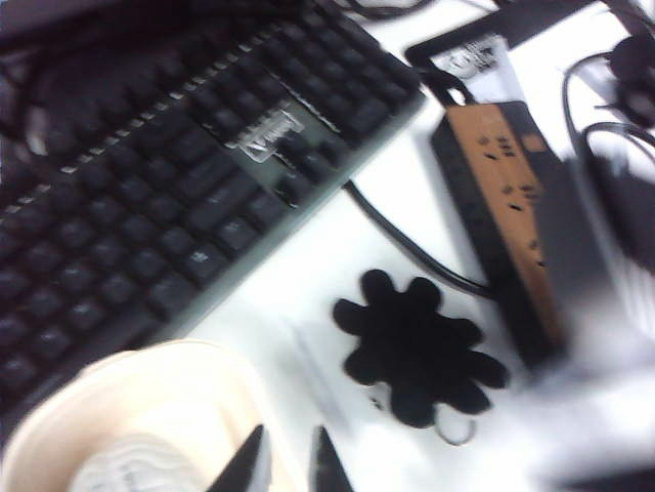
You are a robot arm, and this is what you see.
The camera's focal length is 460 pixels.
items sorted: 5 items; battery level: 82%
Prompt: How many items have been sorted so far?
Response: So far, 5 items have been sorted.

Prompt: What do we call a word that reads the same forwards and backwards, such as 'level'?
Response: A word that reads the same in both directions is called a palindrome.

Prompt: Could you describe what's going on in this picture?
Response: A white tabletop holds a dark keyboard, a black and orange power strip, and a flat black item with rounded lobes. A pale rounded container with a whitish object inside sits at the lower left, and dark cables run around the upper right. The tips of a dark gripper poke in at the bottom edge.

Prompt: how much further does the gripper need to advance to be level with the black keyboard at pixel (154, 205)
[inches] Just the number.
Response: 6.8

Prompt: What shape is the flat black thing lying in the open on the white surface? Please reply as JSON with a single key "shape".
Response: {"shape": "flower-like with rounded lobes"}

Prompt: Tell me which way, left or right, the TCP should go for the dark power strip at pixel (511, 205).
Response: right

